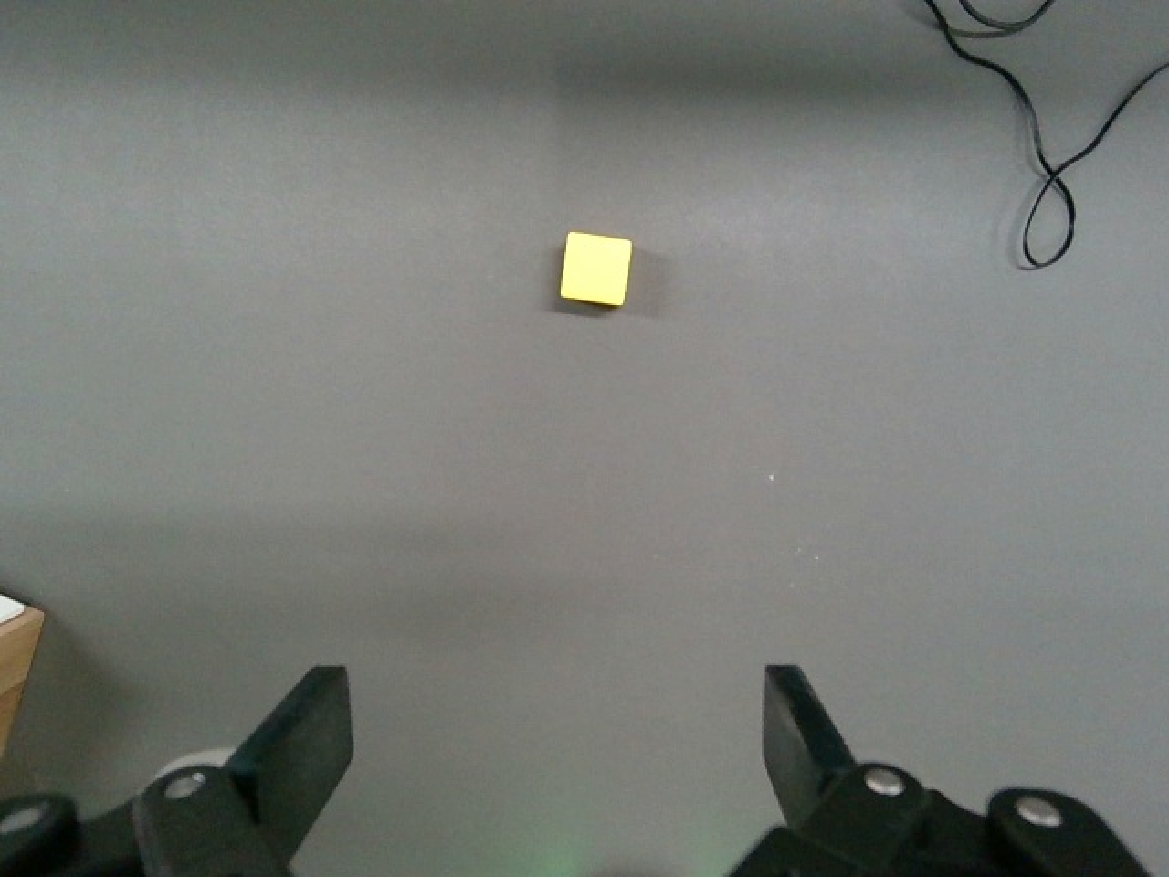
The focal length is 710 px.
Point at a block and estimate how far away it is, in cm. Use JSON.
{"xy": [598, 260], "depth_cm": 54.3}
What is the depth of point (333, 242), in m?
0.601
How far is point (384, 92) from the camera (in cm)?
57.8
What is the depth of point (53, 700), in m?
0.690
